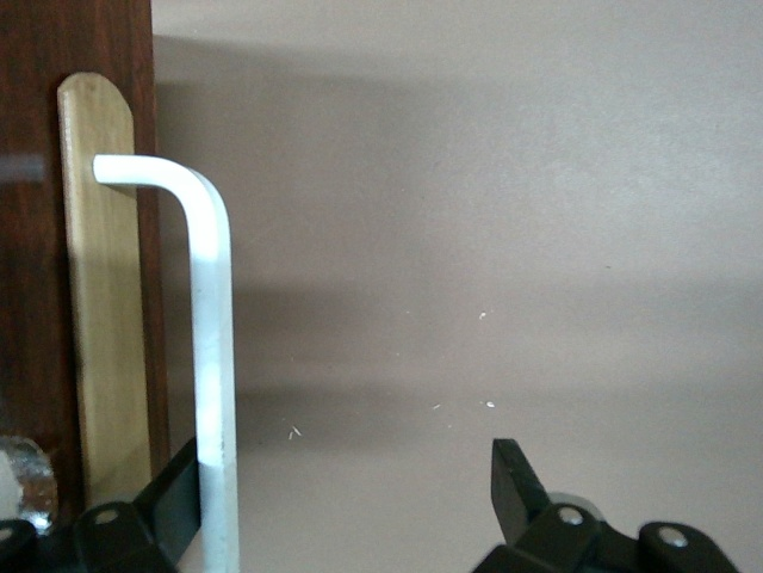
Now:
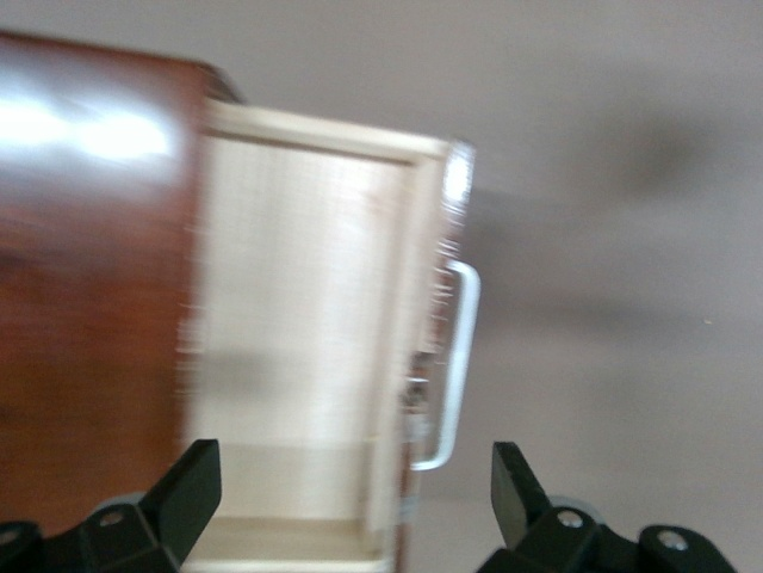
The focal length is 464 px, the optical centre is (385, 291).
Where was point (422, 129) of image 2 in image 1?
out of view
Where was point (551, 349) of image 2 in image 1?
[702, 366]
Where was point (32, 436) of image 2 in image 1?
out of view
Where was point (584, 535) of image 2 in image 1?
on the gripper
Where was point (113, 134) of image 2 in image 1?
out of view
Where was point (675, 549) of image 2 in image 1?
on the gripper
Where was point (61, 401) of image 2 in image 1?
out of view
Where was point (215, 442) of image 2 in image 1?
on the gripper
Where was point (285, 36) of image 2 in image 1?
out of view
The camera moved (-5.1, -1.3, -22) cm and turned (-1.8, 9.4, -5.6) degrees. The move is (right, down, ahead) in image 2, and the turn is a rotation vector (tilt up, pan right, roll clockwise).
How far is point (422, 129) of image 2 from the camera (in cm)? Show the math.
Same point in image 1: out of view, so can't triangulate
Depth by eye ≈ 46.5 cm
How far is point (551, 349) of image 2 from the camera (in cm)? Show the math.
Same point in image 1: (702, 366)
Lens distortion: small
Without the rotation = (702, 366) rotated by (1.8, -9.4, 5.6) degrees = (593, 369)
Shift in x = 593 - 551 = 42 px
Pixels from centre = 593 - 385 = 208 px
Depth = (focal length * move right - pixels from centre * move ahead) / shift = (464 * (-5.1) - 208 * (-22)) / 42 = (-2366.4 - (-4576)) / 42 = 2209.6 / 42 = 52.6 cm
